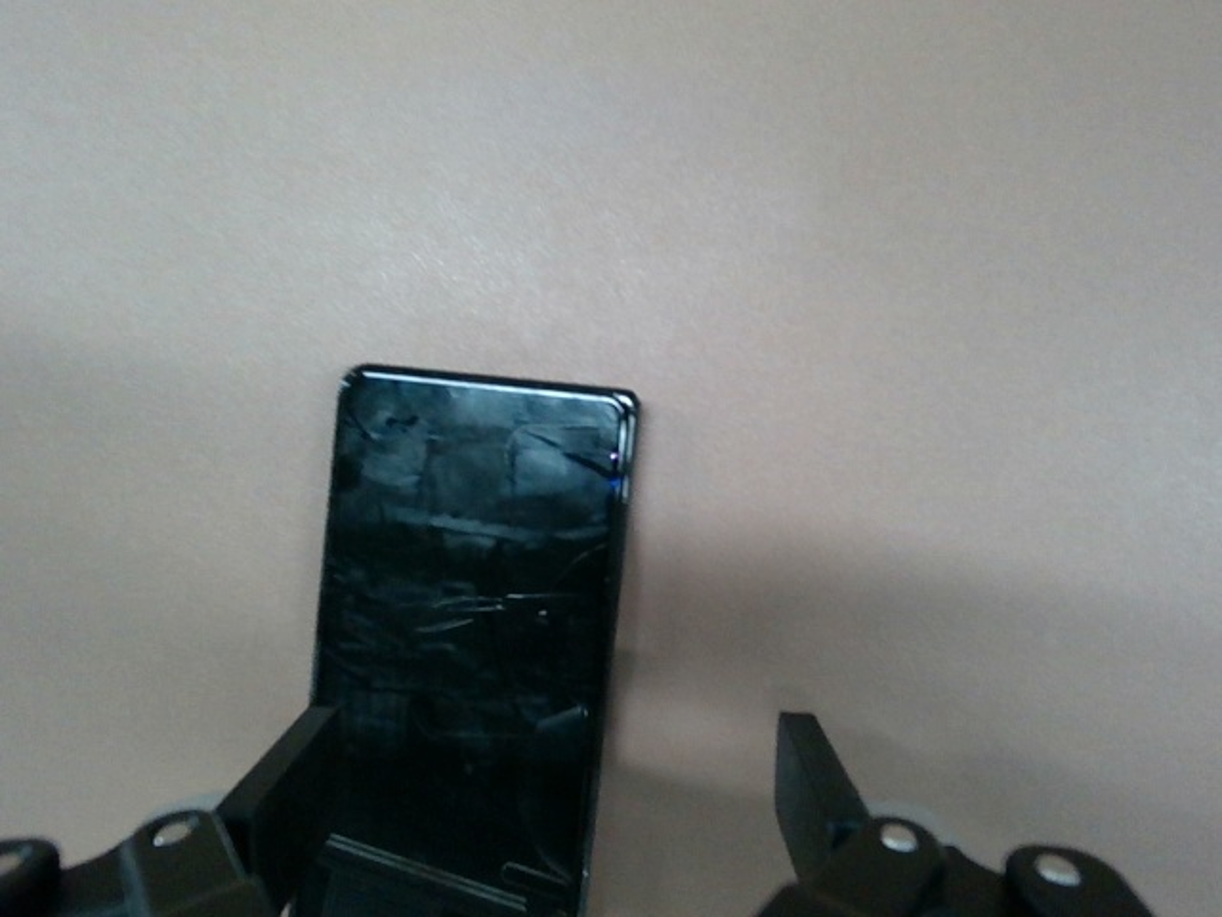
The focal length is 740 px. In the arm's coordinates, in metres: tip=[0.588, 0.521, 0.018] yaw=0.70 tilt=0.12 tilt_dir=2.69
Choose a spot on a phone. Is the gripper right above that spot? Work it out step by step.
Phone: at (472, 554)
Where the gripper would land: (573, 707)
Offset right in the picture: about -0.025 m
Offset up in the picture: about 0.038 m
Picture right, in the arm's axes = (cos(yaw), sin(yaw)) = (cos(0.70), sin(0.70)) = (0.765, 0.644)
Picture up, in the arm's axes = (-sin(yaw), cos(yaw)) = (-0.644, 0.765)
Move = offset right * picture right + offset up * picture up = -0.025 * (0.765, 0.644) + 0.038 * (-0.644, 0.765) = (-0.044, 0.013) m
New position = tip + move = (0.588, 0.521) + (-0.044, 0.013) = (0.544, 0.534) m
Length of the move = sqrt((-0.044)^2 + 0.013^2) = 0.046 m
Lined up (within 0.02 m)? 0.046 >= 0.02, so no
